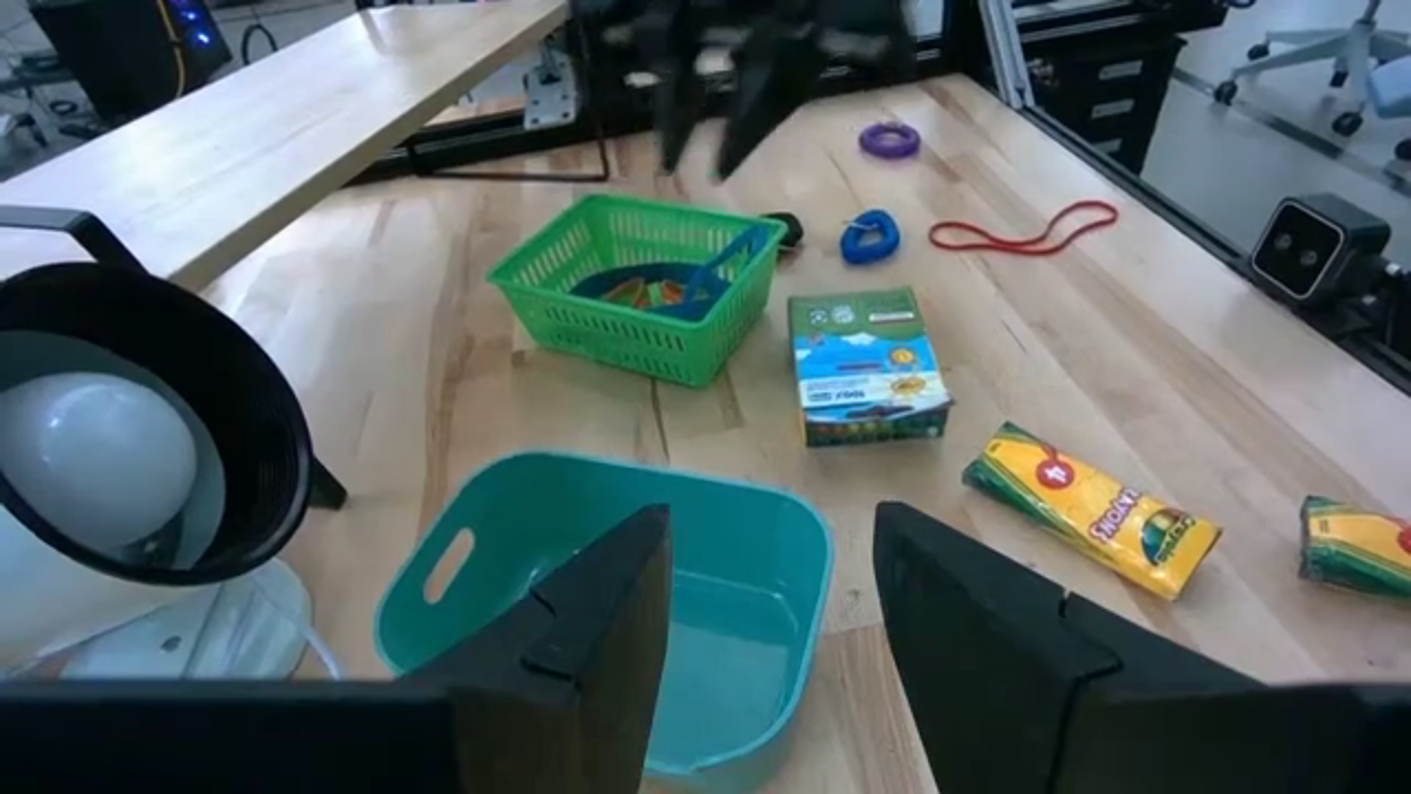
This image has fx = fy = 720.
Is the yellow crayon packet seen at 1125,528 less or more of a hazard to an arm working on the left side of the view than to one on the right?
less
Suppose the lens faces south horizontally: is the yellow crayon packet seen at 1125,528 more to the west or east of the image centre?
west
